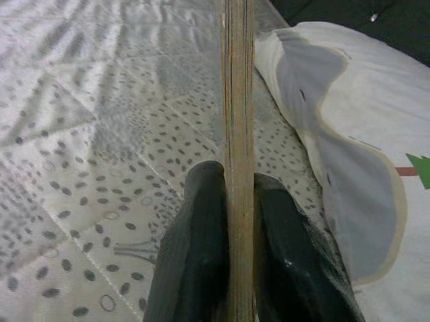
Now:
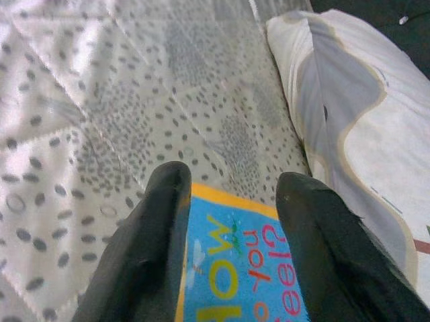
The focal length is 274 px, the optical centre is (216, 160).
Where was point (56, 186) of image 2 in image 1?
[76, 158]
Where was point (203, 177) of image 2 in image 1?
[196, 154]
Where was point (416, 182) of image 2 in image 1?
[387, 122]
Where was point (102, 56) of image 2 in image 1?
[107, 81]
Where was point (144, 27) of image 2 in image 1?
[138, 61]
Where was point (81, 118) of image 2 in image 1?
[92, 118]
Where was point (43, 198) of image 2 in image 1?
[67, 164]
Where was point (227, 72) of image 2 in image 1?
[213, 84]
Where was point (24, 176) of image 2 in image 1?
[54, 151]
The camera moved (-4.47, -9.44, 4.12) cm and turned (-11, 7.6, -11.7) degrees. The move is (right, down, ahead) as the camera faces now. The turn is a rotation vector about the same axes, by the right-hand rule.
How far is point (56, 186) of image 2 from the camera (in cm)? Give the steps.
In image 1: (76, 158)
Lens distortion: small
Corrected for the turn = (76, 158) rotated by (11, -7.6, 11.7) degrees = (31, 66)
Shift in y = 66 - 186 = -120 px
Pixels from centre = 66 - 160 = -94 px
Depth = (focal length · move down - pixels from centre · move ahead) / shift = (274 · (-9.44) - (-94) · 4.12) / (-120) = (-2586.56 - (-387.28)) / (-120) = -2199.28 / (-120) = 18.3 cm
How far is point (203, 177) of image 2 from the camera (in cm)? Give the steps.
In image 1: (196, 154)
Lens distortion: small
Corrected for the turn = (196, 154) rotated by (11, -7.6, 11.7) degrees = (165, 92)
Shift in y = 92 - 177 = -85 px
Pixels from centre = 92 - 160 = -68 px
Depth = (focal length · move down - pixels from centre · move ahead) / shift = (274 · (-9.44) - (-68) · 4.12) / (-85) = (-2586.56 - (-280.16)) / (-85) = -2306.4 / (-85) = 27.1 cm
